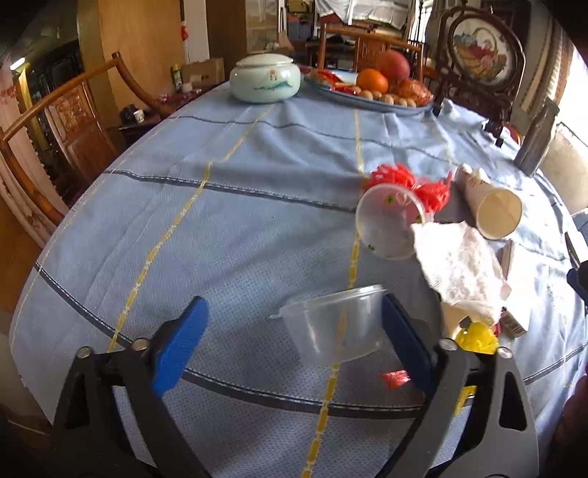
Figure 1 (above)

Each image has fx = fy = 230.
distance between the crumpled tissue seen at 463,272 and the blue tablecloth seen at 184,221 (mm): 219
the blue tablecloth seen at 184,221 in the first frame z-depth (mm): 181
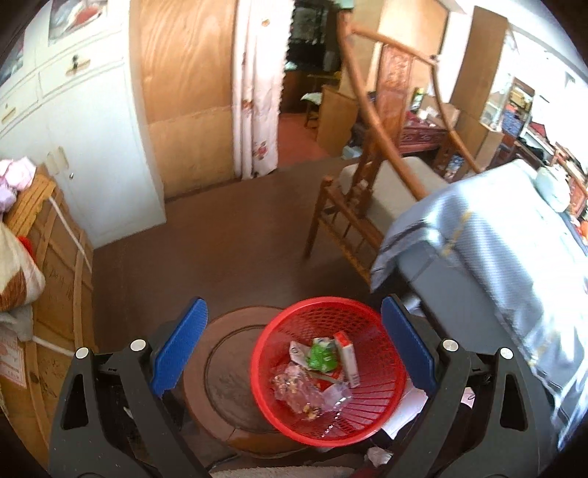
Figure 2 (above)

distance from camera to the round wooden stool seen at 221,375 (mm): 352
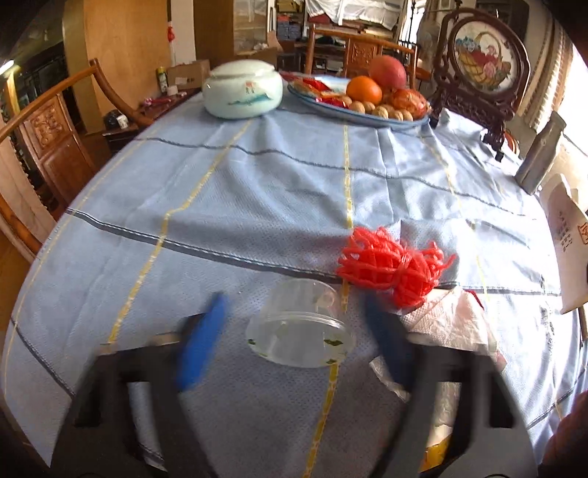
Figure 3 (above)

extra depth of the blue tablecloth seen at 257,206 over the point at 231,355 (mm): 77
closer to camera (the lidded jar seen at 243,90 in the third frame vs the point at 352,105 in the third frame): lidded jar seen at 243,90 in the third frame
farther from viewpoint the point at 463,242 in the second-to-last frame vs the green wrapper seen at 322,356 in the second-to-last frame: green wrapper seen at 322,356 in the second-to-last frame
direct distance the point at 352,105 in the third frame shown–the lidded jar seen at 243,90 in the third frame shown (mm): 183
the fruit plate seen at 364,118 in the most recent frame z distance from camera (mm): 322
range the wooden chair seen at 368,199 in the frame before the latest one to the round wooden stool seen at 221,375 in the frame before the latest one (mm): 551
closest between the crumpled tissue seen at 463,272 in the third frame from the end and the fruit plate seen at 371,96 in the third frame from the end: crumpled tissue
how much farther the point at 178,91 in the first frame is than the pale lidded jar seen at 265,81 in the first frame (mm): 1330
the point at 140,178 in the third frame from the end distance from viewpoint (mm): 216
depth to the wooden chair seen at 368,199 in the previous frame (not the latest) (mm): 590
